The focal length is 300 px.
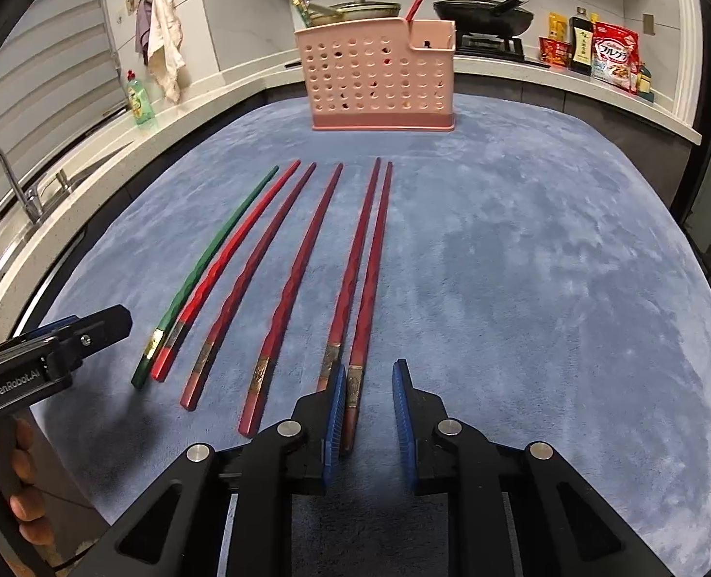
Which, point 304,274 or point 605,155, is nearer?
point 304,274

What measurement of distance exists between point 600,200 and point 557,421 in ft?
0.722

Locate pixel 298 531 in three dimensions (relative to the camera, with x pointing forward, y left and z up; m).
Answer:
(0.090, 0.025, -0.097)

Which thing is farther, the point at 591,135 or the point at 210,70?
the point at 210,70

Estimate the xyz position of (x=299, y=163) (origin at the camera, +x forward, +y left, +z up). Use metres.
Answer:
(0.284, 0.058, 0.127)

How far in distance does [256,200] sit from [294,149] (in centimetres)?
11.1

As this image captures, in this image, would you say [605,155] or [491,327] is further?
[605,155]

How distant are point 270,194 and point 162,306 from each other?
129mm

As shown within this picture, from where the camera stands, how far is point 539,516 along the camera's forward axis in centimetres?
3.8

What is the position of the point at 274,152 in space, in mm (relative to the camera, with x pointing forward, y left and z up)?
(324, 97, 162)

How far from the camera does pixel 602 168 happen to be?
241mm

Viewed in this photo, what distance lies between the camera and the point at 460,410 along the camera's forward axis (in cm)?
11.6

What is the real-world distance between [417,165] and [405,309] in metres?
0.163

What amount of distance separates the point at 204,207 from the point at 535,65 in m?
0.847

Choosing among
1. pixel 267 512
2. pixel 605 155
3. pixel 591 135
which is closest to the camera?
pixel 267 512

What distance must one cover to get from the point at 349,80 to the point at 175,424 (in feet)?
1.210

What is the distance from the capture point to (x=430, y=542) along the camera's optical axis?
8.1cm

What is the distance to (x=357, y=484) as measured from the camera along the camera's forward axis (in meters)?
0.102

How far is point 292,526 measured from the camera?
91 mm

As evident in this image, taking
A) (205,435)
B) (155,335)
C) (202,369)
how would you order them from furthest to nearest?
(155,335) > (202,369) > (205,435)

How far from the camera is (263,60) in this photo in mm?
808

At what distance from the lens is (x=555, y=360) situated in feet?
0.398

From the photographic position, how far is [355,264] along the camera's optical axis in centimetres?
18.0
